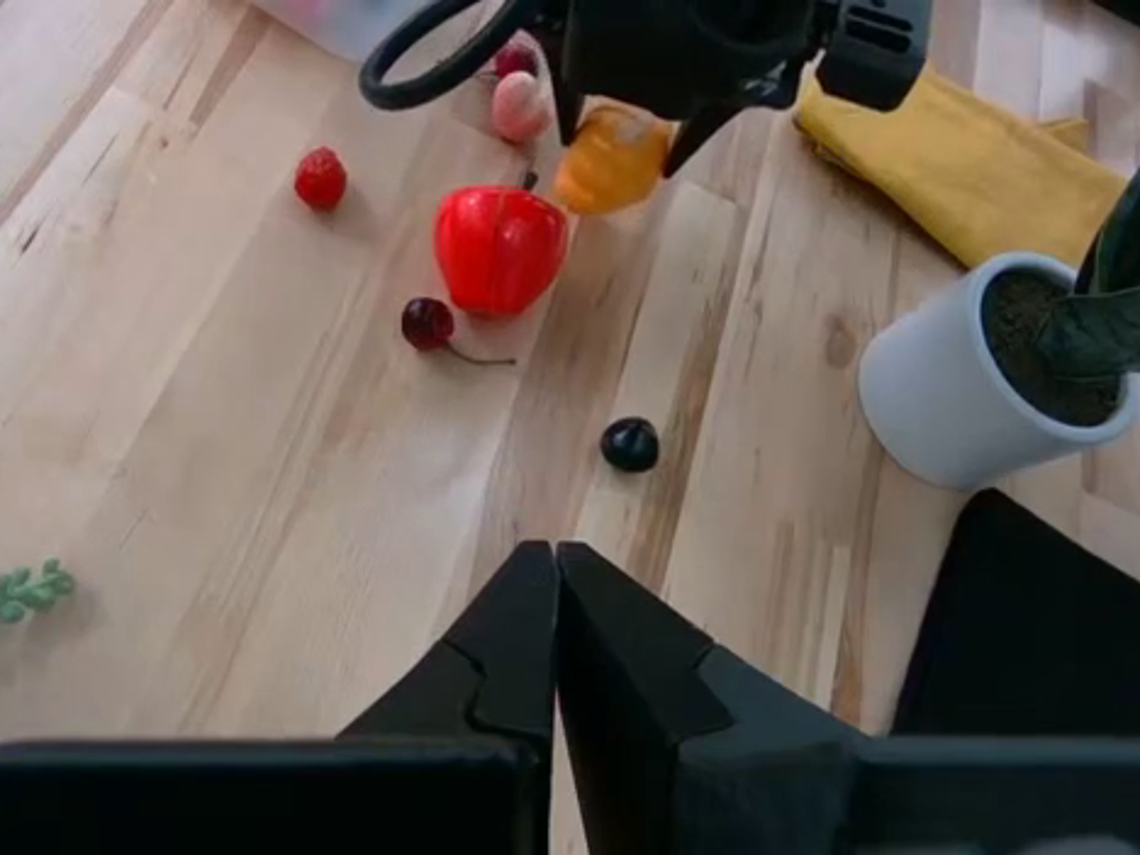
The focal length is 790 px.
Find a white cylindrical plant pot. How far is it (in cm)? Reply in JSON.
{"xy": [958, 427], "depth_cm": 36.0}
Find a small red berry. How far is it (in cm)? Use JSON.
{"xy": [320, 174], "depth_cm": 34.4}
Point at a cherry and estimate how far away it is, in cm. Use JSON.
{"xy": [427, 315], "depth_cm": 33.5}
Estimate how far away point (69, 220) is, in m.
0.327
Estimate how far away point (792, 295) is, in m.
0.418
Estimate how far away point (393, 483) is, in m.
0.326
